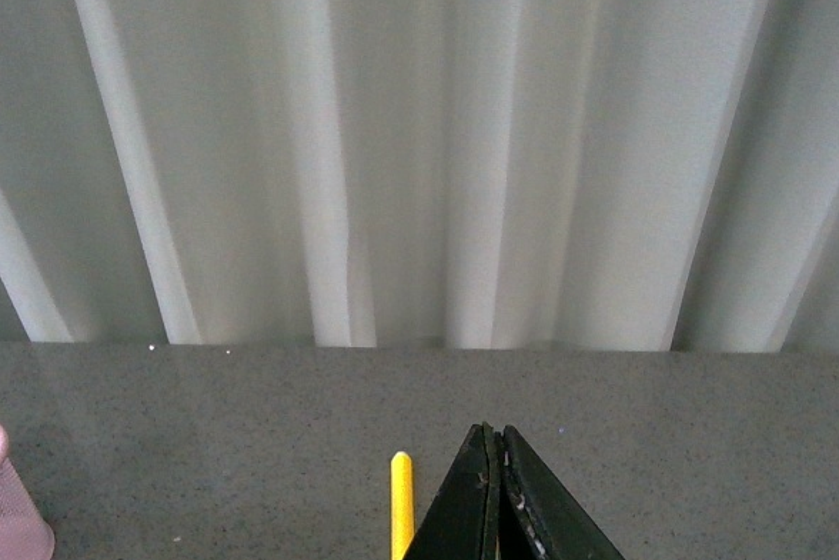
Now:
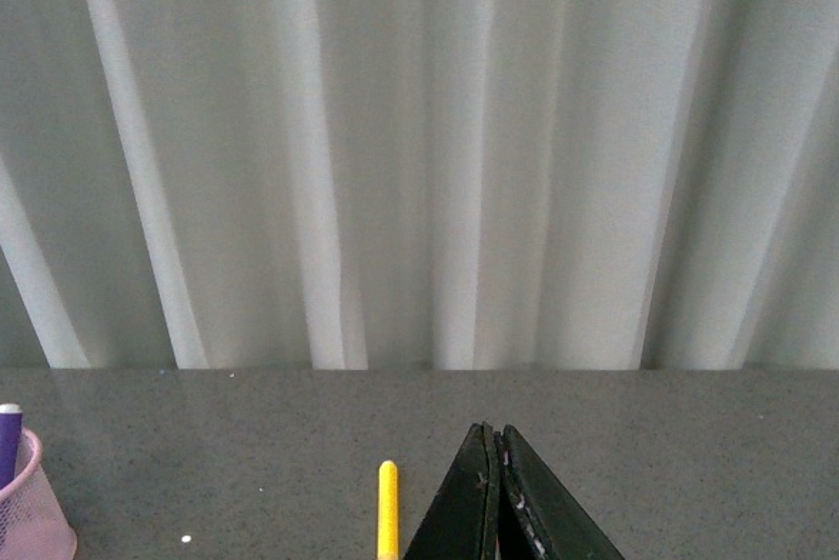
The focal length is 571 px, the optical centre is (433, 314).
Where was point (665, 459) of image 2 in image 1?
[705, 452]
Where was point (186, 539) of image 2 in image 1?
[177, 539]
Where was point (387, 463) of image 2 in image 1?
[400, 454]
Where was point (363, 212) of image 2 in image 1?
[373, 174]
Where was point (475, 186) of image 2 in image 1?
[502, 146]
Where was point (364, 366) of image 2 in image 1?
[372, 343]
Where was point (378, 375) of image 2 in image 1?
[388, 353]
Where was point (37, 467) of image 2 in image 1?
[5, 460]
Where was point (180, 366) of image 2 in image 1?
[171, 341]
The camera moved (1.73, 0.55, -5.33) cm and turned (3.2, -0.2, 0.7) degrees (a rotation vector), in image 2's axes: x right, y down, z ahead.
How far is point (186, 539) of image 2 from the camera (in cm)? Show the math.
Match in image 1: (177, 539)
Lens distortion: small
Corrected for the turn = (177, 539) rotated by (-3.2, 0.2, -0.7) degrees = (176, 580)
Disparity in y = 580 - 539 = 41 px
Pixels from centre = 580 - 314 = 266 px
Depth = (focal length * move down - pixels from centre * move ahead) / disparity = (571 * 0.55 - 266 * (-5.33)) / 41 = (314.05 - (-1417.78)) / 41 = 1731.83 / 41 = 42.2 cm
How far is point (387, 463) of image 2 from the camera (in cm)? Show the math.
Match in image 1: (400, 454)
Lens distortion: small
Corrected for the turn = (400, 454) rotated by (-3.2, 0.2, -0.7) degrees = (403, 489)
Disparity in y = 489 - 463 = 26 px
Pixels from centre = 489 - 314 = 175 px
Depth = (focal length * move down - pixels from centre * move ahead) / disparity = (571 * 0.55 - 175 * (-5.33)) / 26 = (314.05 - (-932.75)) / 26 = 1246.8 / 26 = 48.0 cm
